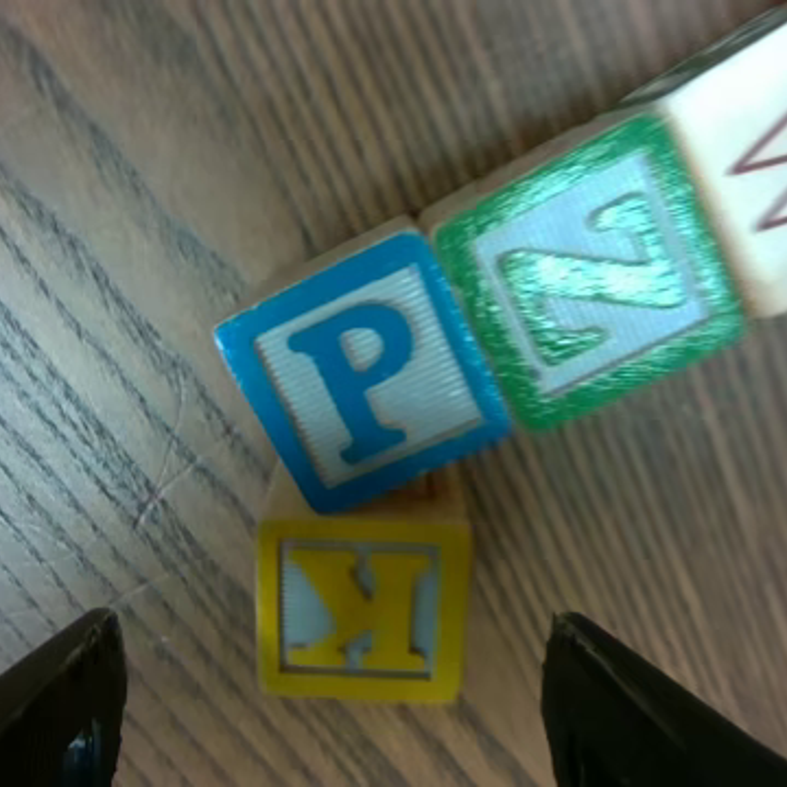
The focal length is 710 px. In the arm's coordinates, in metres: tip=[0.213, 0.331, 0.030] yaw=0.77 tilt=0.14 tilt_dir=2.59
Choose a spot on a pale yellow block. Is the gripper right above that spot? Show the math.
Pale yellow block: at (363, 569)
Where the gripper would land: (331, 620)
Offset right in the image ≈ 0.004 m
Offset up in the image ≈ 0.009 m
Image right, in the arm's axes = (cos(yaw), sin(yaw)) = (cos(0.77), sin(0.77)) = (0.718, 0.696)
Image up, in the arm's axes = (-sin(yaw), cos(yaw)) = (-0.696, 0.718)
Move = offset right × image right + offset up × image up = 0.004 × (0.718, 0.696) + 0.009 × (-0.696, 0.718) = (-0.003, 0.009) m
Goal = tip + move = (0.213, 0.331) + (-0.003, 0.009) = (0.210, 0.340) m
Distance to move = √((-0.003)² + 0.009²) = 0.009 m
Lined up (within 0.02 m)? 0.009 < 0.02, so yes
